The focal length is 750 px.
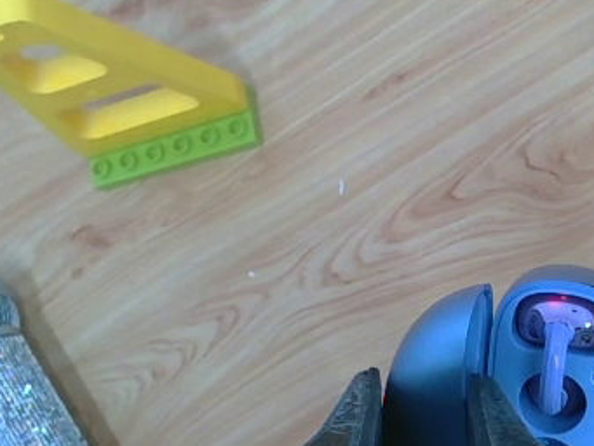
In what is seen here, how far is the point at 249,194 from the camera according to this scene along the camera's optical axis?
0.410m

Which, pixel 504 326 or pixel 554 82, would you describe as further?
pixel 554 82

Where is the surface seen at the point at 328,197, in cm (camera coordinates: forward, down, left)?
(39.3, -1.2, -1.7)

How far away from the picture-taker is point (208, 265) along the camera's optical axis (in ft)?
1.349

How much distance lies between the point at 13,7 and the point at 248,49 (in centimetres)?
14.3

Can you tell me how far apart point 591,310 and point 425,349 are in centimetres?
3.4

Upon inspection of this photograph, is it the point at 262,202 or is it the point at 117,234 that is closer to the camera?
the point at 262,202

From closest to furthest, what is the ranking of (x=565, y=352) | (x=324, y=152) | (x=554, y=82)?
(x=565, y=352), (x=554, y=82), (x=324, y=152)

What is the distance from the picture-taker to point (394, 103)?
39.0 centimetres

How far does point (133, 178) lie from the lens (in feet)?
1.407

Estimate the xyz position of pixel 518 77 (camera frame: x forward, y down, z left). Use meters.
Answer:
(0.368, -0.072, -0.109)

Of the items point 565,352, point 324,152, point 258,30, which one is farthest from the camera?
point 258,30

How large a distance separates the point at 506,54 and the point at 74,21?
0.195 meters

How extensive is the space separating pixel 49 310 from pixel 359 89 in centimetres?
20.9

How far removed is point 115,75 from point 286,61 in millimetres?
98

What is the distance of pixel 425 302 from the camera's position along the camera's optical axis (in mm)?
363

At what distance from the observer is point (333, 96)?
40.3 cm

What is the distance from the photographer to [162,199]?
16.89 inches

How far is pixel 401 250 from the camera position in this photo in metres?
0.373

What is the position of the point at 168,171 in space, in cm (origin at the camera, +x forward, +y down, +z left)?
(42.9, -2.6, 6.7)

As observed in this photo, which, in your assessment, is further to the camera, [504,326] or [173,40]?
[173,40]

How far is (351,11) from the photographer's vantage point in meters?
0.409

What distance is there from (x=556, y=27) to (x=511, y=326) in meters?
0.269
